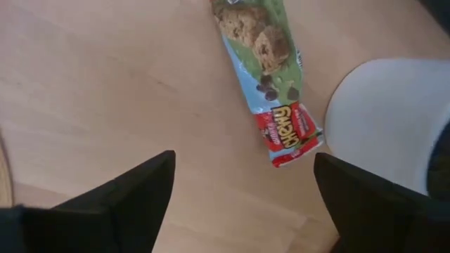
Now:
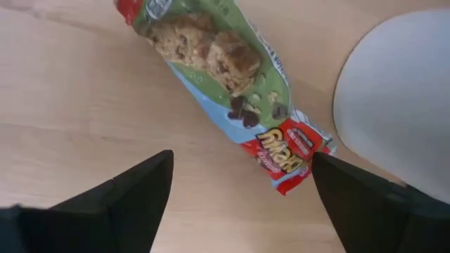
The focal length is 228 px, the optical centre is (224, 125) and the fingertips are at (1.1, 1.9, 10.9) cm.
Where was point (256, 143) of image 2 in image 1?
[269, 115]
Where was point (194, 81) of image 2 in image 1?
[239, 55]
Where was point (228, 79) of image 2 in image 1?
[265, 59]
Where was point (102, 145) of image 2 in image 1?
[155, 88]
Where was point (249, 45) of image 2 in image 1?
[286, 39]
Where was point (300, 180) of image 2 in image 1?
[291, 159]
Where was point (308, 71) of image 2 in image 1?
[315, 78]
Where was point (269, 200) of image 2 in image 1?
[261, 174]
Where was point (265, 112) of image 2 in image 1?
[282, 92]
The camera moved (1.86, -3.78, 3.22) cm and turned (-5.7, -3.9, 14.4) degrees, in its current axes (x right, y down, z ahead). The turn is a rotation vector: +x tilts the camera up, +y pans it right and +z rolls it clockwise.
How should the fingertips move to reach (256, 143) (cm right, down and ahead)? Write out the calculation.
Same point in image 1: (269, 115)
Lens distortion: small
With the camera's turn undone = (269, 115) rotated by (5.7, 3.9, -14.4) degrees = (279, 79)
Shift in y = 79 - 143 = -64 px
Pixels from centre = 79 - 125 = -46 px
Depth = (focal length · move down - pixels from centre · move ahead) / shift = (228 · (-3.78) - (-46) · 3.22) / (-64) = (-861.84 - (-148.12)) / (-64) = -713.72 / (-64) = 11.2 cm
Right of the camera = (x - centre x) · depth / focal length = (256 - 224) · 11.2 / 228 = 1.6 cm
Down from the camera = (y - centre y) · depth / focal length = (143 - 125) · 11.2 / 228 = 0.9 cm
From the fingertips = (right, down, depth) - fingertips = (1.6, 0.9, 11.2) - (1.1, 1.9, 10.9) = (0.5, -1.0, 0.3) cm
Is that point where the fingertips would close? maybe
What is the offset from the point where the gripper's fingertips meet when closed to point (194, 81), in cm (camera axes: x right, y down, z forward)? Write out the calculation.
Same point in image 1: (239, 55)
Lens distortion: small
With the camera's turn undone = (239, 55) rotated by (5.7, 3.9, -14.4) degrees = (234, 26)
Shift in y = 26 - 81 = -55 px
Pixels from centre = 26 - 125 = -99 px
Depth = (focal length · move down - pixels from centre · move ahead) / shift = (228 · (-3.78) - (-99) · 3.22) / (-55) = (-861.84 - (-318.78)) / (-55) = -543.06 / (-55) = 9.9 cm
Right of the camera = (x - centre x) · depth / focal length = (194 - 224) · 9.9 / 228 = -1.3 cm
Down from the camera = (y - centre y) · depth / focal length = (81 - 125) · 9.9 / 228 = -1.9 cm
From the fingertips = (right, down, depth) - fingertips = (-1.3, -1.9, 9.9) - (1.1, 1.9, 10.9) = (-2.4, -3.8, -1.0) cm
Is that point where the fingertips would close? no
